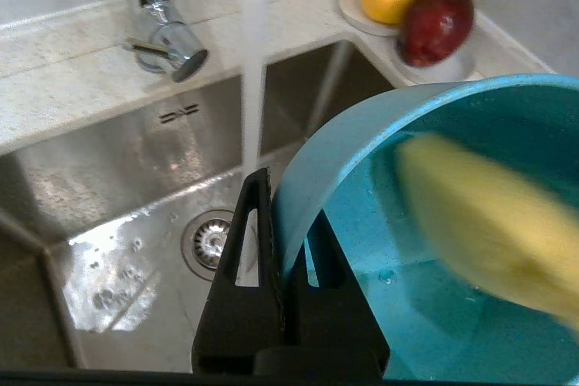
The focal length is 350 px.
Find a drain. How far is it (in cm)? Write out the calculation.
Pixel: (203, 237)
Endpoints: (193, 271), (212, 210)
Span in pixels = sqrt((212 - 193)^2 + (271 - 210)^2) = 64 px
Real span: about 10.2 cm
Depth = focal length * real span / span in pixels = 350 * 10.2 / 64 = 55.8 cm
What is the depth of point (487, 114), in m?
0.124
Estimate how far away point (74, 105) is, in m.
0.394
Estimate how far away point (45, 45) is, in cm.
41.5
